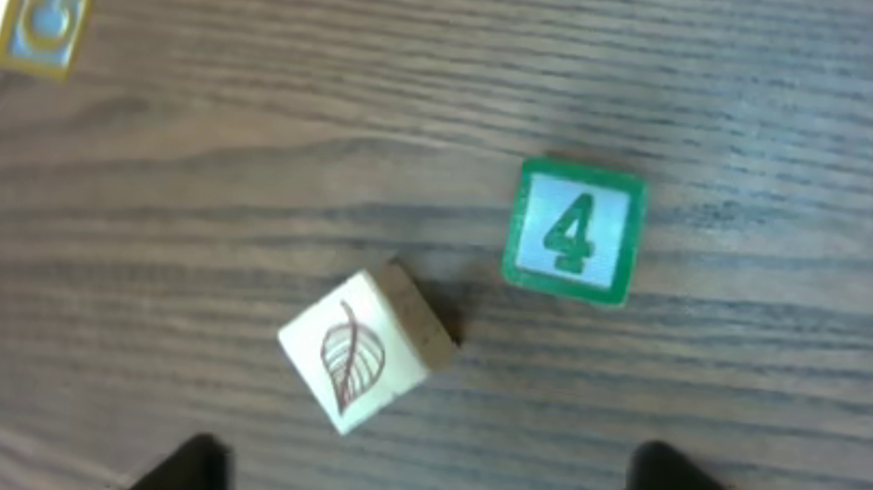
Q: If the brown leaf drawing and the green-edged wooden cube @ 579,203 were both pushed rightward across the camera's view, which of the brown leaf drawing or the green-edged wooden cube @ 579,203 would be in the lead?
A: the green-edged wooden cube
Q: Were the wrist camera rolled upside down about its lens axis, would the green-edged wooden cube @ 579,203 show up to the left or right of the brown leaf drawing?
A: left
